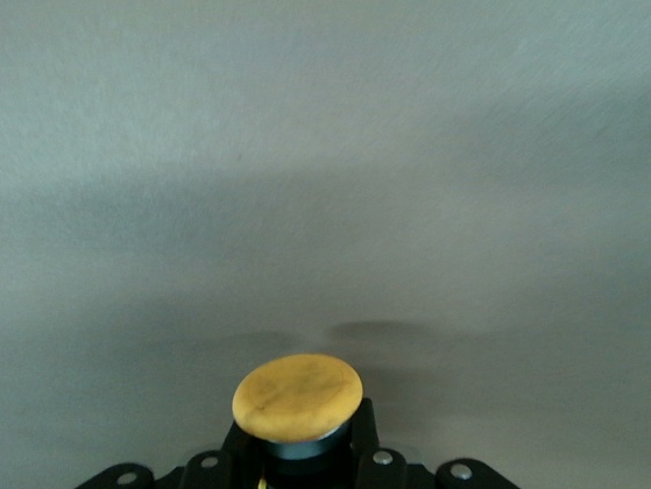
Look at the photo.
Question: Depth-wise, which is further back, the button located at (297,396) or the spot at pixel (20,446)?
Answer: spot at pixel (20,446)

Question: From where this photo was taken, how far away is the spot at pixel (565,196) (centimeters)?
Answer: 15.3

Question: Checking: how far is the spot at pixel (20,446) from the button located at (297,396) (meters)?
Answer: 0.171

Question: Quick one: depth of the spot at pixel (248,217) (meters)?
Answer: 0.173

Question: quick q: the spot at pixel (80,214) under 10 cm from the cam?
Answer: Nope

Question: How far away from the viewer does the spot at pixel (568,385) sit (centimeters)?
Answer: 16.8

